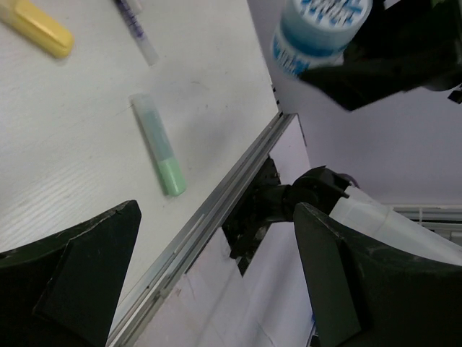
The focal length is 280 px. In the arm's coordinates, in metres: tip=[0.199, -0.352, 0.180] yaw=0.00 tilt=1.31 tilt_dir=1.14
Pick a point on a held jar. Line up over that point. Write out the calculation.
Held jar: at (317, 32)
Spot straight below the gripper: (60, 215)
Error right in the picture ≈ 0.074 m
Error up in the picture ≈ 0.135 m
Picture right, in the arm's axes = (cos(yaw), sin(yaw)) = (cos(0.00), sin(0.00)) = (1.000, 0.000)
Picture up, in the arm's axes = (-sin(yaw), cos(yaw)) = (0.000, 1.000)
Move = error right · picture right + error up · picture up = 0.074 · (1.000, 0.000) + 0.135 · (0.000, 1.000) = (0.074, 0.135) m
New position = tip + move = (0.199, -0.352) + (0.074, 0.135) = (0.273, -0.217) m
Distance to move = √(0.074² + 0.135²) = 0.154 m
Already lined up (within 0.02 m)? 0.154 ≥ 0.02, so no
